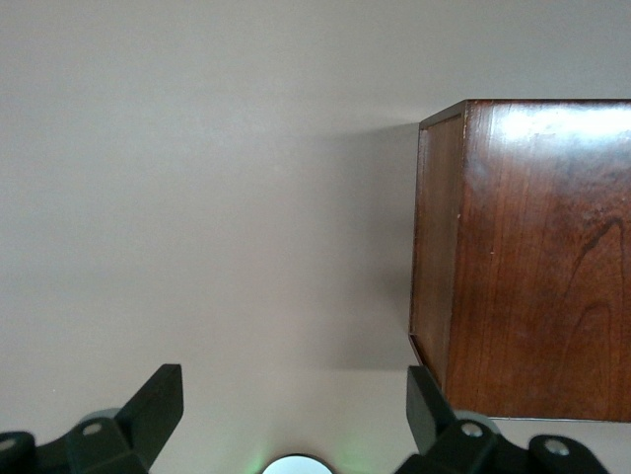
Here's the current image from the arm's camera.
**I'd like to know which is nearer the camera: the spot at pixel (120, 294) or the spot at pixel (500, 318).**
the spot at pixel (500, 318)

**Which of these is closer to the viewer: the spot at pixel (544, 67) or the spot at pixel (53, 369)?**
the spot at pixel (544, 67)

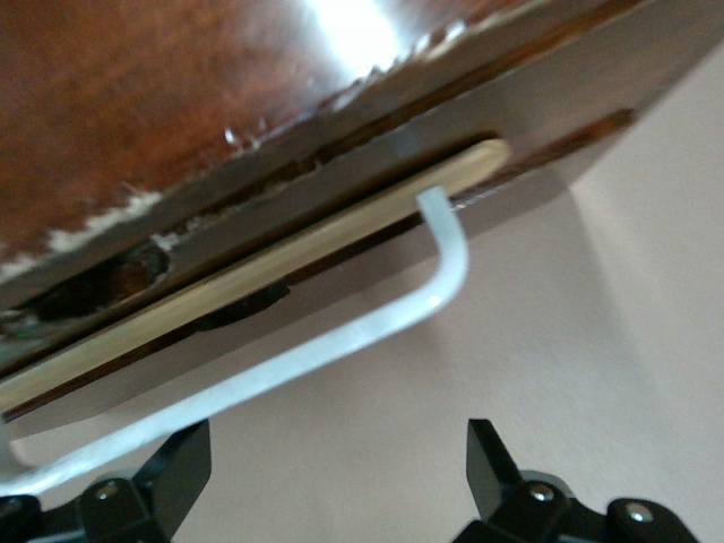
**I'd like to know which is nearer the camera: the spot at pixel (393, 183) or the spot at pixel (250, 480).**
the spot at pixel (393, 183)

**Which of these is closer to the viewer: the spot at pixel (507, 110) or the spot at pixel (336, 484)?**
the spot at pixel (507, 110)

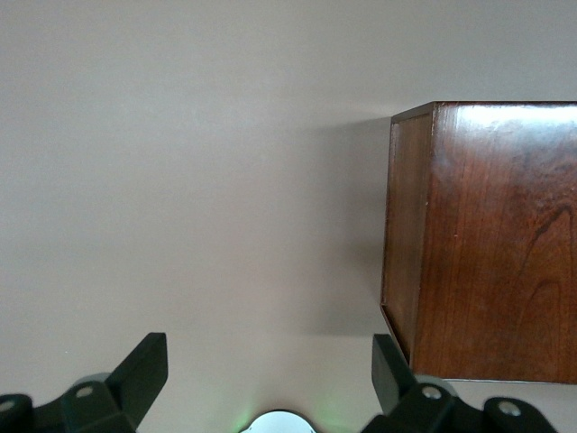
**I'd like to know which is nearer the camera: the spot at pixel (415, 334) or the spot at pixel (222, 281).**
the spot at pixel (415, 334)

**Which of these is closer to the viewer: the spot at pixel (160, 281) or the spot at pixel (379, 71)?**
the spot at pixel (379, 71)

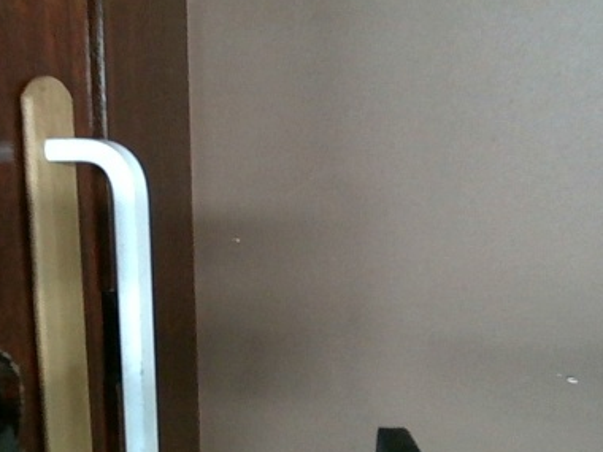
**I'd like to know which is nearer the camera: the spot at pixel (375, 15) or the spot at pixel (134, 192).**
the spot at pixel (134, 192)

